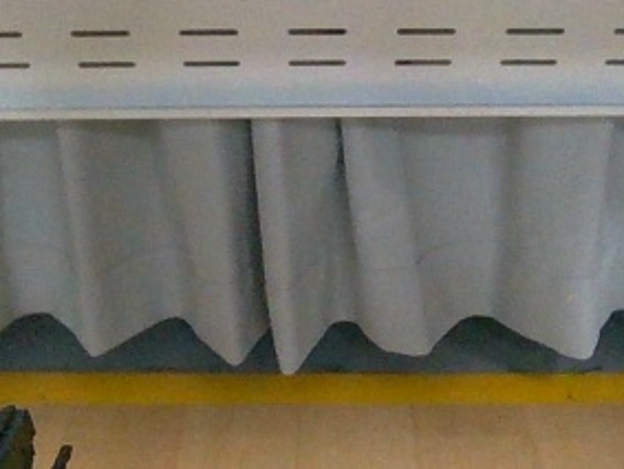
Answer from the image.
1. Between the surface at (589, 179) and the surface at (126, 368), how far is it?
20.9 inches
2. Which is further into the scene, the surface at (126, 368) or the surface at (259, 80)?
the surface at (126, 368)
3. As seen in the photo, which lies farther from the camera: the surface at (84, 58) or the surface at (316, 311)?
the surface at (316, 311)
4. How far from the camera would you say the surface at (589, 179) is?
33.4 inches
